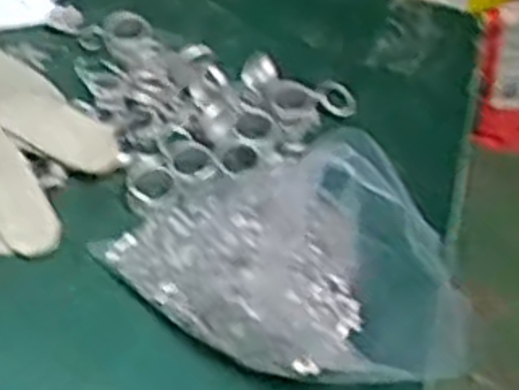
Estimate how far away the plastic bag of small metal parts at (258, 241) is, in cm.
47.8
